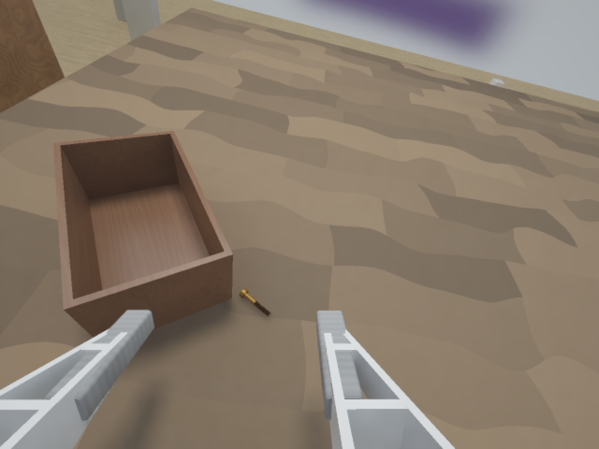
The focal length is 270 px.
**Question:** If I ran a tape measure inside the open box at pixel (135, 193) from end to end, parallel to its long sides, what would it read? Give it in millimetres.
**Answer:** 103mm

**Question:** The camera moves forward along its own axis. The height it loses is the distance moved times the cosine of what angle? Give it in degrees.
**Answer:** 43°

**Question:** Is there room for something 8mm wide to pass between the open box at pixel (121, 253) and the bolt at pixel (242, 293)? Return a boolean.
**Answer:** False

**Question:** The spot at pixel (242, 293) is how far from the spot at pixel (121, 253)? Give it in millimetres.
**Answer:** 79mm

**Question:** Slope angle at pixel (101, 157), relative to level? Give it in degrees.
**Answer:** 90°

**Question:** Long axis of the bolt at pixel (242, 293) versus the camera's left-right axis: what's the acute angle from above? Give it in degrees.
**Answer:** 37°

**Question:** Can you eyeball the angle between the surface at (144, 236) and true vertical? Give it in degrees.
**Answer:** 90°

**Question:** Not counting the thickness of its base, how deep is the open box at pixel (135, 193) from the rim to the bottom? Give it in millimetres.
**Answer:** 43mm

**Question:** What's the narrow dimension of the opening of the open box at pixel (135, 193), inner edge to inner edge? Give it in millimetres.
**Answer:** 59mm

